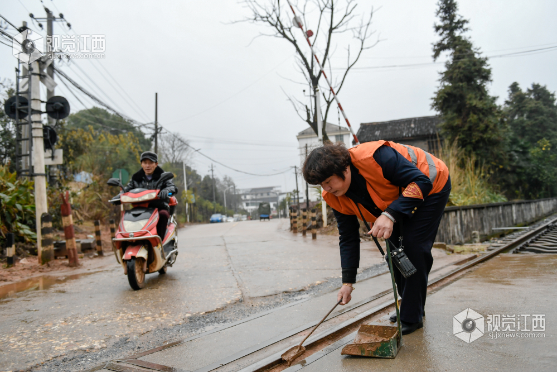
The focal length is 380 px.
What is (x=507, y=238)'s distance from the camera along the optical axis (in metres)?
9.24

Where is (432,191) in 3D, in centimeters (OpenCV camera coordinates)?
(102, 4, 250)

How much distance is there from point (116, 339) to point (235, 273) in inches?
105

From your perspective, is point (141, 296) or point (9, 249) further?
point (9, 249)

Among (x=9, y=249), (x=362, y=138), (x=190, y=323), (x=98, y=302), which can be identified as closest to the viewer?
(x=190, y=323)

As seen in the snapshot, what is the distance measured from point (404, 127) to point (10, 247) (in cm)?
3546

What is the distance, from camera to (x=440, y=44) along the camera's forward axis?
74.1 ft

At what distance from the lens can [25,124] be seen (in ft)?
24.0

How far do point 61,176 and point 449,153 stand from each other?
1295cm

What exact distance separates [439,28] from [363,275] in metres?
21.9

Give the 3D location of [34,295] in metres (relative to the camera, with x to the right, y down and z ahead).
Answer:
(-2.82, 1.26, 4.37)

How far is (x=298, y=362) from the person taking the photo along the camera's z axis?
2.29 m

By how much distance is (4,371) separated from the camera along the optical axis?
7.48 ft

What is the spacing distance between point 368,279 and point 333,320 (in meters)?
1.76

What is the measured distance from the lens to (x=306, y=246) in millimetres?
8570

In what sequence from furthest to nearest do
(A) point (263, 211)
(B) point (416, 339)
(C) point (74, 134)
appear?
(A) point (263, 211), (C) point (74, 134), (B) point (416, 339)

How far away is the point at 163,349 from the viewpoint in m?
2.59

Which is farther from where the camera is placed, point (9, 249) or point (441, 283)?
point (9, 249)

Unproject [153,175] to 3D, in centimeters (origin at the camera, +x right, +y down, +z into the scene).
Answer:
(-177, -15, 537)

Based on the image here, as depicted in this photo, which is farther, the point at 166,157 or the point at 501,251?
the point at 166,157

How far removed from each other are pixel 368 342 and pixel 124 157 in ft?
82.0

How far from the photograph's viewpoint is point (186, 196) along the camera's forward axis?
3528 cm

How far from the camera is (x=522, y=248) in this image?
7422 millimetres
